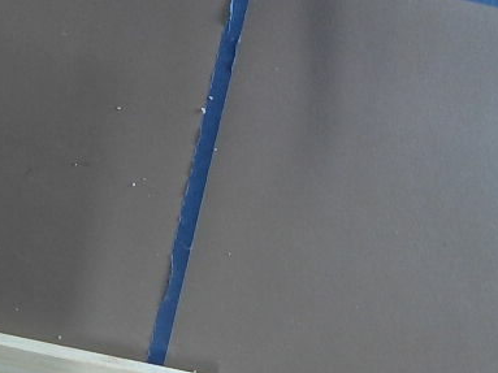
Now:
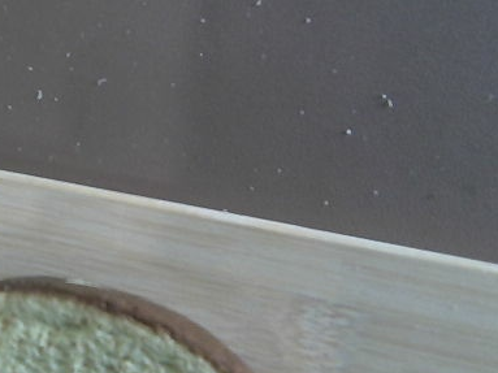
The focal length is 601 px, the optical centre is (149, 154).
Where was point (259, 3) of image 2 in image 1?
out of view
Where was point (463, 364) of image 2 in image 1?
out of view
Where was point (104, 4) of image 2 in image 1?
out of view
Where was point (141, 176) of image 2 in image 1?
out of view
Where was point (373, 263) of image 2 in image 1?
out of view
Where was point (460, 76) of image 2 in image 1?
out of view
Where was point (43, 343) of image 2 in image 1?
out of view
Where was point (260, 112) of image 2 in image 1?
out of view
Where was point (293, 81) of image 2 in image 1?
out of view
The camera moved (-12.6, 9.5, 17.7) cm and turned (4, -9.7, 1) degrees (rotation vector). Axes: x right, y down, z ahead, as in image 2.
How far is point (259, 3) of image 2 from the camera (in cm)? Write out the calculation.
In image 1: out of view, so can't triangulate
Depth by eye ≈ 18.3 cm
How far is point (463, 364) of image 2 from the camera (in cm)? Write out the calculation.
In image 1: out of view, so can't triangulate
Depth by eye ≈ 15.4 cm
